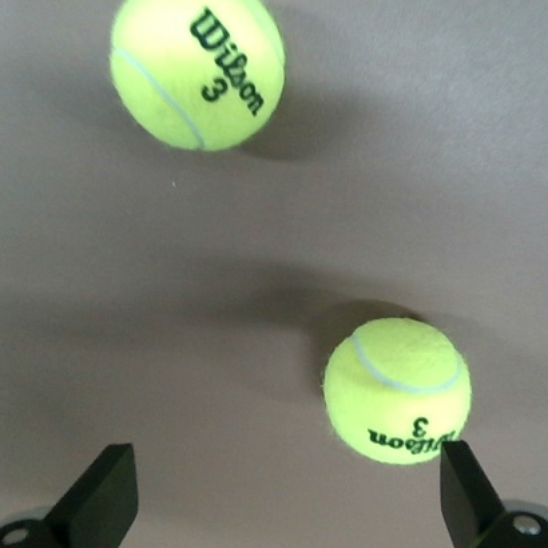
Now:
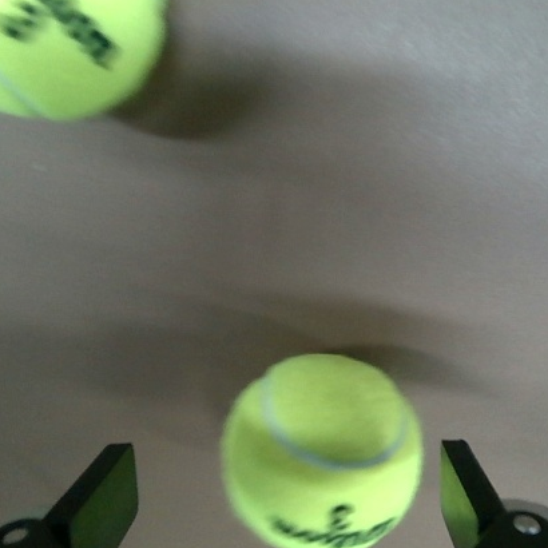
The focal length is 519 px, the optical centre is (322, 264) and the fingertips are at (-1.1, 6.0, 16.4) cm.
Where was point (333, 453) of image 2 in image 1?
[414, 381]
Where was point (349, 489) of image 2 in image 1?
[426, 407]
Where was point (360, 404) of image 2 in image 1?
[428, 348]
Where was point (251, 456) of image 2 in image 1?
[352, 388]
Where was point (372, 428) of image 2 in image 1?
[439, 364]
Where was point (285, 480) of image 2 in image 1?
[378, 403]
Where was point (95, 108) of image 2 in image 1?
[238, 141]
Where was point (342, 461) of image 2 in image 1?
[421, 387]
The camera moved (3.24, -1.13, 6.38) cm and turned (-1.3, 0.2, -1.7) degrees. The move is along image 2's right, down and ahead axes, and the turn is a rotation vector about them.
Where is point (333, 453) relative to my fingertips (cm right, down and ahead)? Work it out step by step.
Match in image 1: (414, 381)
Lens distortion: small
With the camera's turn undone = (414, 381) rotated by (1.3, -0.2, 1.7) degrees = (408, 371)
Shift in y = 371 - 453 = -82 px
Pixels from centre = 371 - 264 = 107 px
Depth = (focal length * move down - pixels from centre * move ahead) / shift = (519 * (-1.13) - 107 * 6.38) / (-82) = (-586.47 - 682.66) / (-82) = -1269.13 / (-82) = 15.5 cm
Right of the camera = (x - centre x) * depth / focal length = (333 - 322) * 15.5 / 519 = 0.3 cm
Down from the camera = (y - centre y) * depth / focal length = (453 - 264) * 15.5 / 519 = 5.6 cm
Offset = (right, down, depth) - fingertips = (0.3, 5.6, 15.5) - (-1.1, 6.0, 16.4) = (1.4, -0.4, -0.9) cm
Would closing now pinch that exact spot? yes
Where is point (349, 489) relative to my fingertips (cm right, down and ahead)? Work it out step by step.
Match in image 1: (426, 407)
Lens distortion: small
With the camera's turn undone = (426, 407) rotated by (1.3, -0.2, 1.7) degrees = (419, 397)
Shift in y = 397 - 489 = -92 px
Pixels from centre = 397 - 264 = 133 px
Depth = (focal length * move down - pixels from centre * move ahead) / shift = (519 * (-1.13) - 133 * 6.38) / (-92) = (-586.47 - 848.54) / (-92) = -1435.01 / (-92) = 15.6 cm
Right of the camera = (x - centre x) * depth / focal length = (349 - 322) * 15.6 / 519 = 0.8 cm
Down from the camera = (y - centre y) * depth / focal length = (489 - 264) * 15.6 / 519 = 6.8 cm
Offset = (right, down, depth) - fingertips = (0.8, 6.8, 15.6) - (-1.1, 6.0, 16.4) = (1.9, 0.8, -0.8) cm
Would closing now pinch that exact spot? yes
